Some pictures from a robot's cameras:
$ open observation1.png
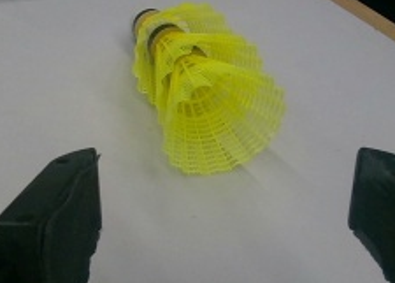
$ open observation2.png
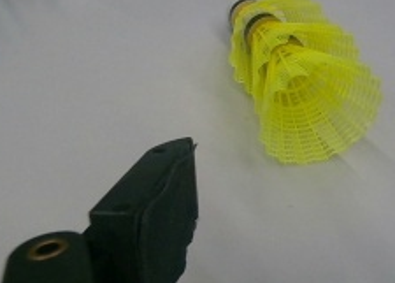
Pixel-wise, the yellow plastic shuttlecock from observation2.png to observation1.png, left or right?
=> left
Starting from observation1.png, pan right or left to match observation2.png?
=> left
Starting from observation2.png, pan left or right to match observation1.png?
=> right
